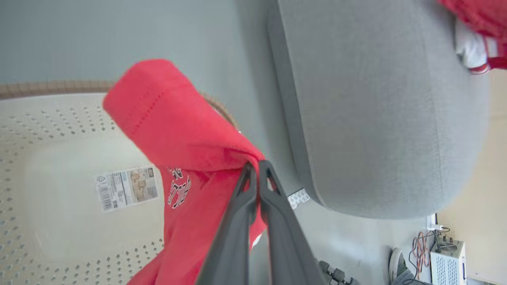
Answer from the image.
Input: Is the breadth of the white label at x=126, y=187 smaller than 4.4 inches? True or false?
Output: True
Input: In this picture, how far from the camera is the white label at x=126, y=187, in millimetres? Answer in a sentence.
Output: The white label at x=126, y=187 is at a depth of 307 millimetres.
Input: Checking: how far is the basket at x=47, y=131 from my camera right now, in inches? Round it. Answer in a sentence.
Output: The basket at x=47, y=131 sits 9 inches from the camera.
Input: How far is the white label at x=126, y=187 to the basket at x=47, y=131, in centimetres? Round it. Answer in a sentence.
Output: The segment joining the white label at x=126, y=187 and the basket at x=47, y=131 has a length of 13 centimetres.
